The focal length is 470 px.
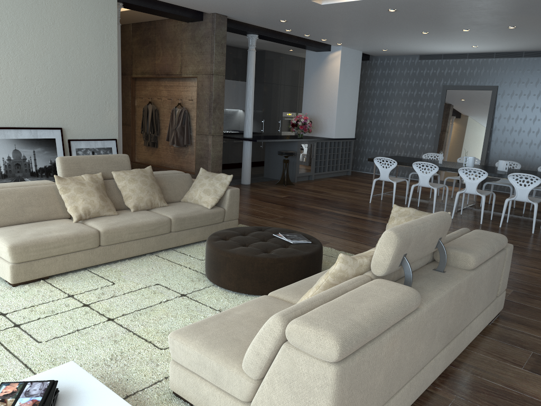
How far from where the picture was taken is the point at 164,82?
8802 millimetres

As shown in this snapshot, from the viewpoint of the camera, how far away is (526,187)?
21.7 feet

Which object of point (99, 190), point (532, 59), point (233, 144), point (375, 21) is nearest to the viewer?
point (99, 190)

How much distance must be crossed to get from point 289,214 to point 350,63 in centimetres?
545

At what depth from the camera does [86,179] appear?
15.2ft

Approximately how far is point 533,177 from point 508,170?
831mm

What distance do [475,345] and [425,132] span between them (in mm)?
8890

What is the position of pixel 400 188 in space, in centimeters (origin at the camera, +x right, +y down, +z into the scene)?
(278, -30, 1004)

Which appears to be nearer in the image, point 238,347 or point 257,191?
point 238,347

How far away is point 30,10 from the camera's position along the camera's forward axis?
549 centimetres

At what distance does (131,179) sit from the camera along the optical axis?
493cm

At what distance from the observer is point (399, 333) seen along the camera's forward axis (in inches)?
83.5

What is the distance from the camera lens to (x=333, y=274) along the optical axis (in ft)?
8.14

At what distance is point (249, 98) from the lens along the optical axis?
30.1 feet

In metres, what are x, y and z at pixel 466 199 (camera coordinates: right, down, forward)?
(3.84, -0.07, 9.17)

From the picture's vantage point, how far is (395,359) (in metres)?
2.14

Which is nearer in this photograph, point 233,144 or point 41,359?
point 41,359

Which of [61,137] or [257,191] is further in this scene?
[257,191]

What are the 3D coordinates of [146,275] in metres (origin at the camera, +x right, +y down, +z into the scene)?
(-1.09, 0.63, 4.12)

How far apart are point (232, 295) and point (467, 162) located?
5.83 meters

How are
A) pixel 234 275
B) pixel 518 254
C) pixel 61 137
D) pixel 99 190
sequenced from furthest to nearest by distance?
pixel 61 137 → pixel 518 254 → pixel 99 190 → pixel 234 275

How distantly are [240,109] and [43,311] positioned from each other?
9479 mm

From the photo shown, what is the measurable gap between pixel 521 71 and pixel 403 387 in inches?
379
